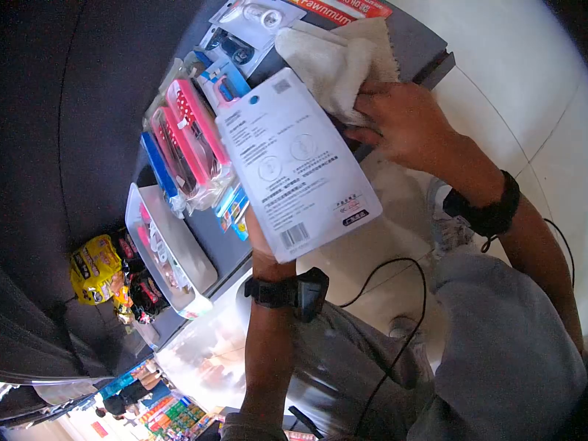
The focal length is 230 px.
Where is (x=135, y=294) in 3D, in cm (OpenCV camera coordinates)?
(-44.0, 20.5, 49.4)

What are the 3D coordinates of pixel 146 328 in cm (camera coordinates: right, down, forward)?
(-87.8, 65.2, 103.2)

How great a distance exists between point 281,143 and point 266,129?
0.076ft

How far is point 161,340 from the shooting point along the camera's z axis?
1.124 m

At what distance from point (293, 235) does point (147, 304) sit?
1.848ft

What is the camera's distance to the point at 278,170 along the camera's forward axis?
0.187 meters

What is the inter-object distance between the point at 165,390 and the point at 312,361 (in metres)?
4.490

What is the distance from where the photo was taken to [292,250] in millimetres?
183

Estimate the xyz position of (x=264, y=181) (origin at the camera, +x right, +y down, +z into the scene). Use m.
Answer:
(-0.025, -0.034, 0.192)

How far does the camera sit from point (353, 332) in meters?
0.380

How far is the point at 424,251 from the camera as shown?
419 millimetres

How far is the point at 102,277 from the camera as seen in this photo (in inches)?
17.27

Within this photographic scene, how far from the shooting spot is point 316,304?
27.2 cm

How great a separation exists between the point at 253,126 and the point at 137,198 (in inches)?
17.22

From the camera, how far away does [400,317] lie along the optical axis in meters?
0.495

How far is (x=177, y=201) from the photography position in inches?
13.27
